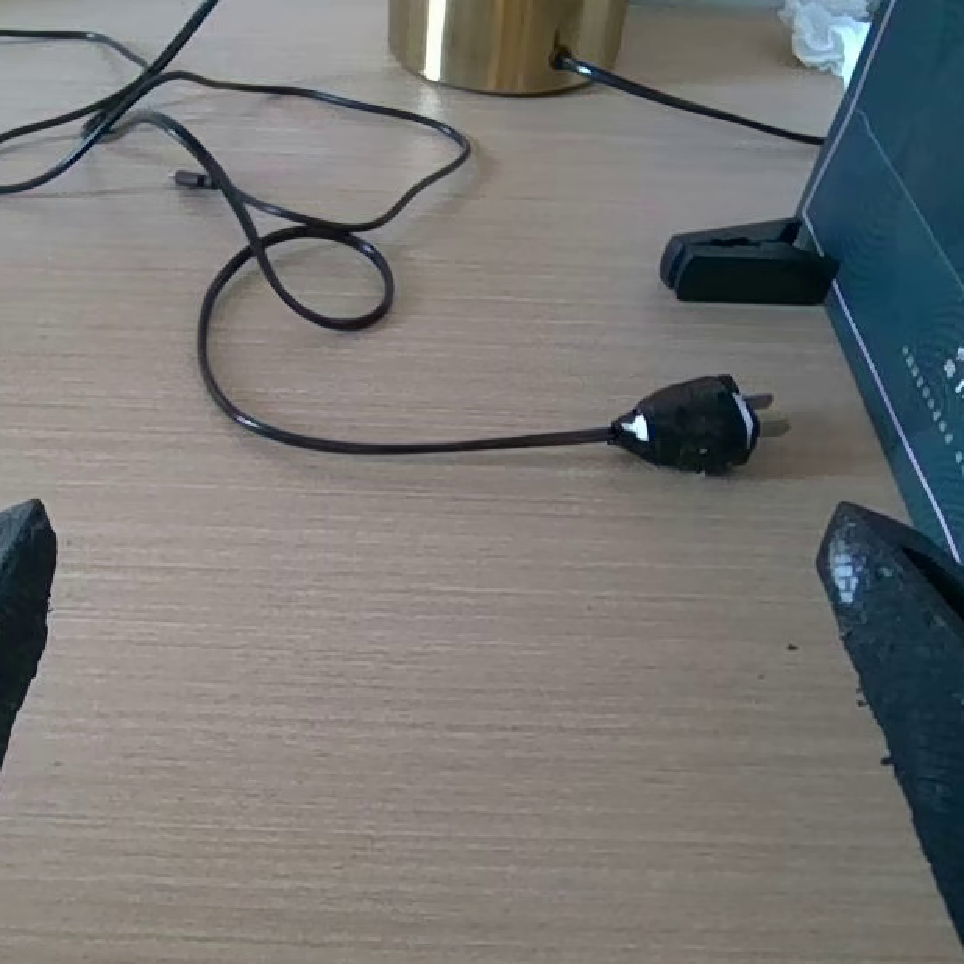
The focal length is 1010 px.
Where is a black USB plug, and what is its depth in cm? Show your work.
Location: (691, 431)
Opposite edges: (675, 384), (719, 473)
Span in the image = sqrt((719 - 675)^2 + (473 - 384)^2) = 99 px
Real span: about 3.5 cm
Distance from the camera = focal length * real span / span in the image = 1010 * 3.5 / 99 = 35.7 cm
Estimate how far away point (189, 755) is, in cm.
27.9
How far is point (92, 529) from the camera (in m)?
0.33
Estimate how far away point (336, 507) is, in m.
0.34
